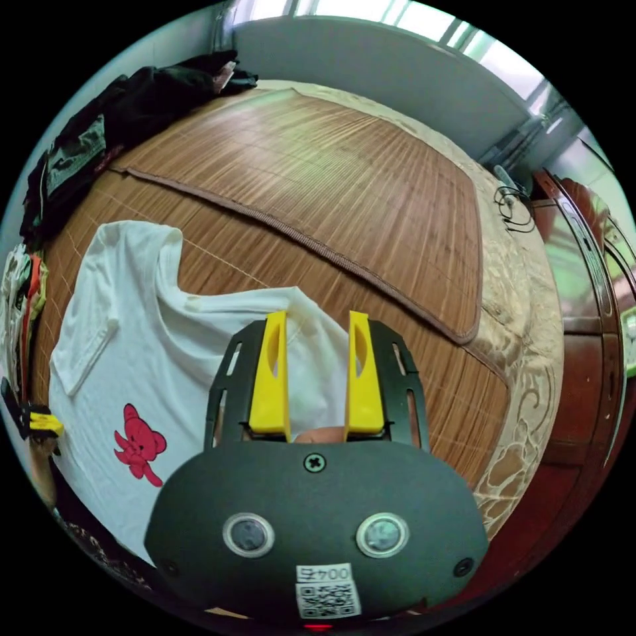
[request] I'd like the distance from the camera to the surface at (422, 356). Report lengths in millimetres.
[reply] 252 millimetres
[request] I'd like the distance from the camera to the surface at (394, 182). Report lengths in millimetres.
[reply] 319 millimetres
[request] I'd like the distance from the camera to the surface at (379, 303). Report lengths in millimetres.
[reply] 252 millimetres
